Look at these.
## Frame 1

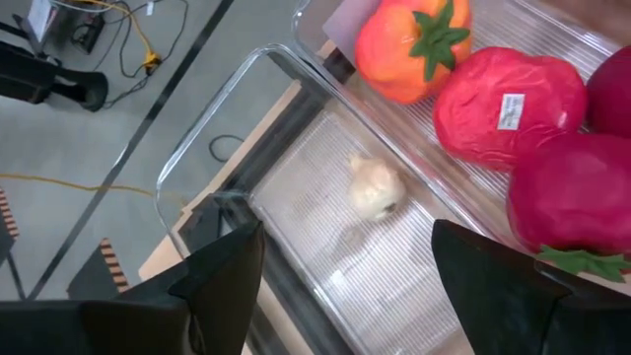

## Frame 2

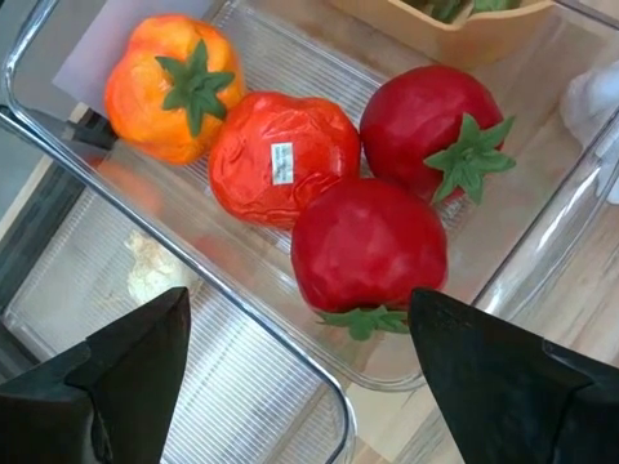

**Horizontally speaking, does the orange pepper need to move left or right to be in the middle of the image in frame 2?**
Right

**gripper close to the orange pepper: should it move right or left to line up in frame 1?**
Right

